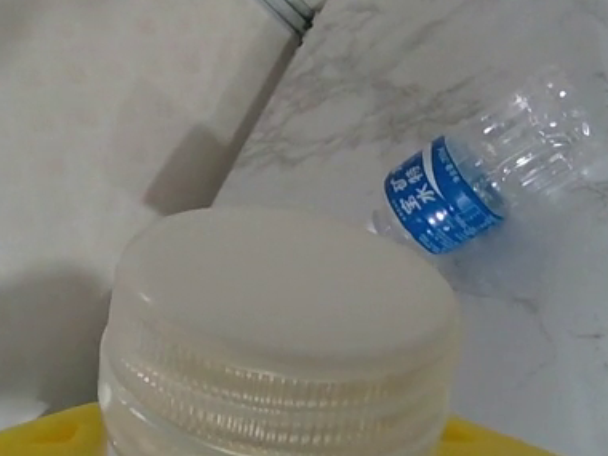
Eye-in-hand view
What's the camera's distance to pixel 250,447, in cm? No need to be exact. 7
Which one's further back, pixel 549,308 or pixel 172,346? pixel 549,308
How far into the scene is pixel 388,231, counting from the camera, in cm? No need to be exact. 48
Length of the straight line joining pixel 69,7 and pixel 380,256, in cm? No need to be exact. 68
